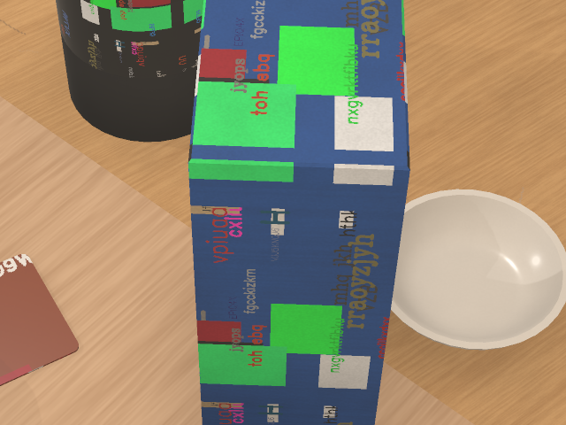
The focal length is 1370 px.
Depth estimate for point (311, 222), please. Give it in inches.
~15.2 in.

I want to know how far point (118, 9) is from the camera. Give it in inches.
~21.3 in.

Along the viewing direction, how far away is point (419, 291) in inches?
~21.6 in.

